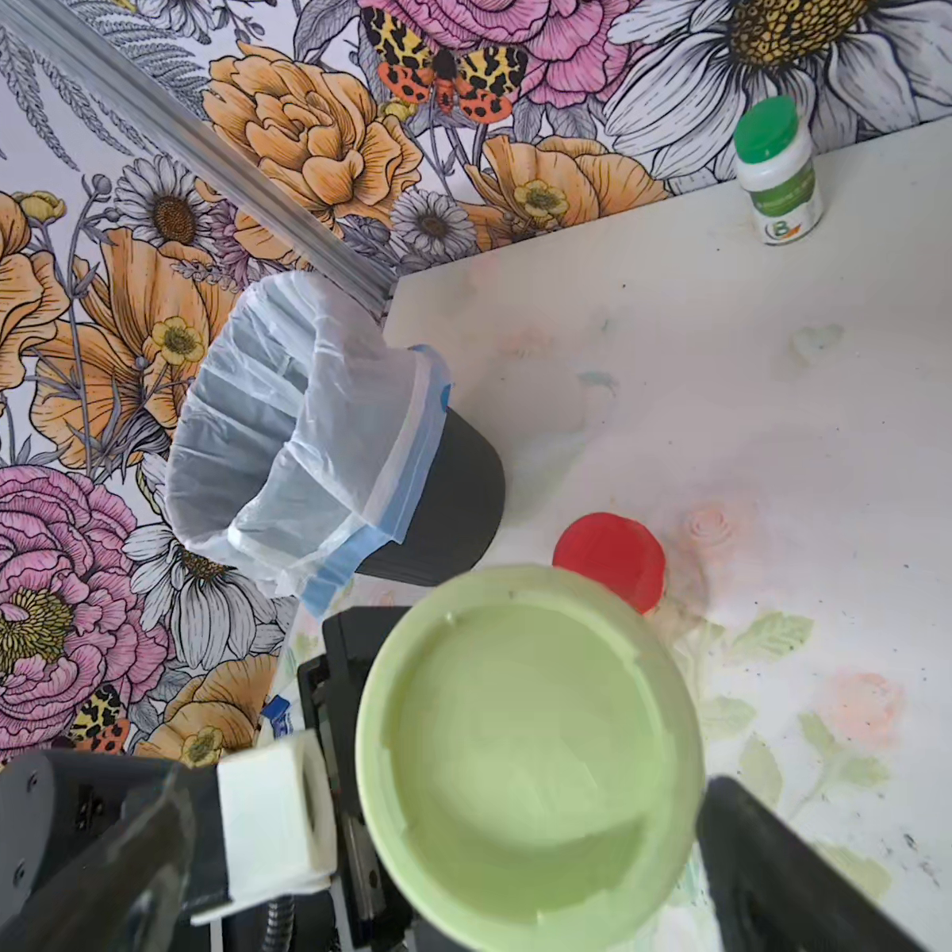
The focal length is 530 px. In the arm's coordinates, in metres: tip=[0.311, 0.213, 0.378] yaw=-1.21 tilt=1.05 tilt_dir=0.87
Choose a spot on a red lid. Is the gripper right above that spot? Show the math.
Red lid: pixel (610, 557)
Going straight down, the gripper lands at: (551, 789)
Offset right in the picture: about -0.071 m (as if seen from straight overhead; perspective puts the point's pixel right of the landing spot)
Offset up in the picture: about 0.113 m
Picture right, in the arm's axes = (cos(yaw), sin(yaw)) = (cos(-1.21), sin(-1.21)) = (0.353, -0.936)
Picture up, in the arm's axes = (-sin(yaw), cos(yaw)) = (0.936, 0.353)
Move = offset right * picture right + offset up * picture up = -0.071 * (0.353, -0.936) + 0.113 * (0.936, 0.353) = (0.081, 0.106) m
Target = tip + move = (0.311, 0.213) + (0.081, 0.106) = (0.392, 0.319) m
Distance to move = sqrt(0.081^2 + 0.106^2) = 0.133 m
Lined up (within 0.02 m)? 0.133 >= 0.02, so no
